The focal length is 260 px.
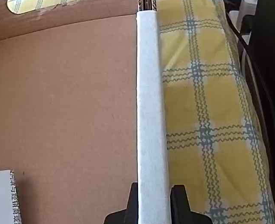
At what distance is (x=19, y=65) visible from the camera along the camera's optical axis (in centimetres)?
20.0

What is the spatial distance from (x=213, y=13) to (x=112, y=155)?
13.8 cm

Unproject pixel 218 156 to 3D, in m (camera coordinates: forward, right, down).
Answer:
(0.140, 0.044, 0.025)

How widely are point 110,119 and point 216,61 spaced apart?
8.0 cm

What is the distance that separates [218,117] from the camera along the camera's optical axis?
0.15 m

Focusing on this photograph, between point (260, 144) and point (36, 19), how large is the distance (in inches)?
7.81

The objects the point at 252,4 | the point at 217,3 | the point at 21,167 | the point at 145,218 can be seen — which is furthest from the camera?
the point at 252,4

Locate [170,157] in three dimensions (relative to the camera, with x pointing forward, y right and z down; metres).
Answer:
(0.145, 0.019, 0.025)

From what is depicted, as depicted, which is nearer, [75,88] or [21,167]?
[21,167]

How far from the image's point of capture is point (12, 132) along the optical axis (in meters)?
0.17

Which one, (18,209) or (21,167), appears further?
(21,167)

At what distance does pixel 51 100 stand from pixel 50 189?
63mm

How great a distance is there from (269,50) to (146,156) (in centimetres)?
17.1

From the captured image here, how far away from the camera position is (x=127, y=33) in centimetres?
19.5

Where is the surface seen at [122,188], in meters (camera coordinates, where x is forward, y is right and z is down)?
(0.139, -0.008, 0.041)

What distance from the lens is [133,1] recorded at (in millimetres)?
195

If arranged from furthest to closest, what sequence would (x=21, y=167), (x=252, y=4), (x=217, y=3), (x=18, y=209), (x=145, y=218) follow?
(x=252, y=4) → (x=217, y=3) → (x=21, y=167) → (x=18, y=209) → (x=145, y=218)

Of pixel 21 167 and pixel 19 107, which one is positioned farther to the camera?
pixel 19 107

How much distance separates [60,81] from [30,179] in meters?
0.07

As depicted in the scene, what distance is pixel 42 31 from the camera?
214mm

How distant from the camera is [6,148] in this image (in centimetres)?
16.4

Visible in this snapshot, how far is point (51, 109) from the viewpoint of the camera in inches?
6.81

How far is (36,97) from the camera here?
0.18 m
